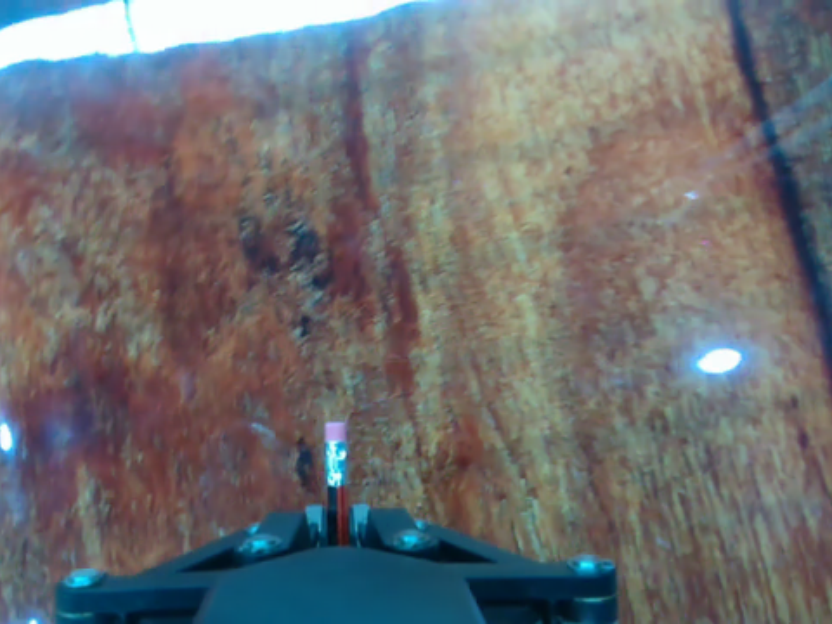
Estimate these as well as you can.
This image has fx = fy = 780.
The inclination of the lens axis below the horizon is 86 degrees.
